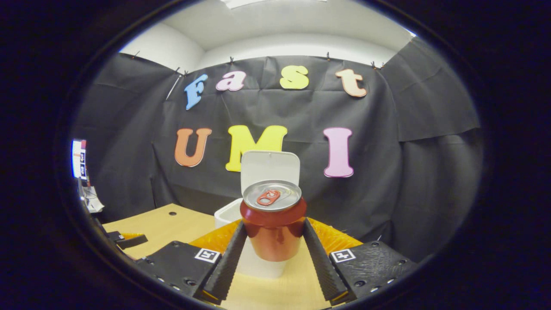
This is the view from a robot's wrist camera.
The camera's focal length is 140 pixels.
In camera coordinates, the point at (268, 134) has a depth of 74 cm.
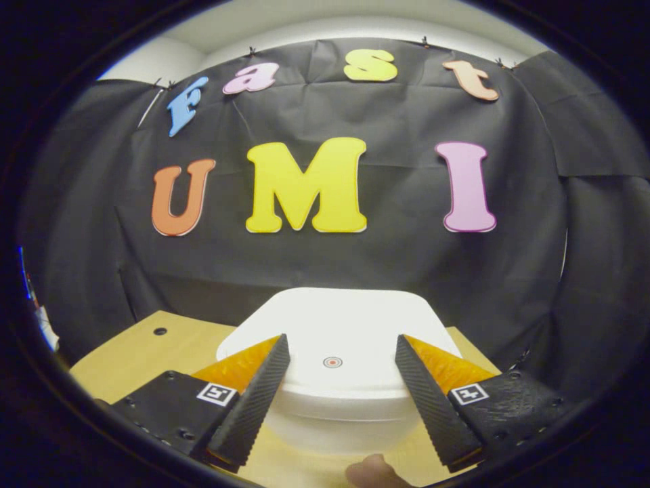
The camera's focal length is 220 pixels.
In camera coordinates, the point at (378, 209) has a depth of 54 cm.
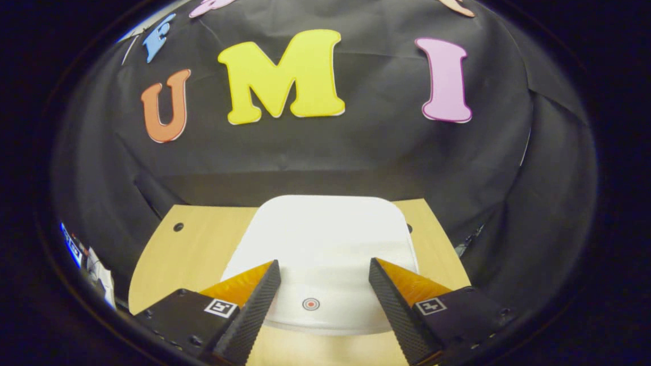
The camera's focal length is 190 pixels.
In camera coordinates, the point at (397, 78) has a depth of 36 cm.
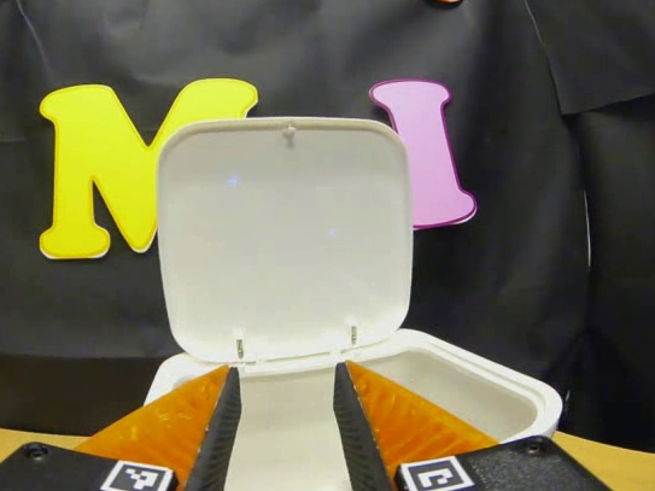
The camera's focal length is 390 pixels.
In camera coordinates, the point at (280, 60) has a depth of 58 cm.
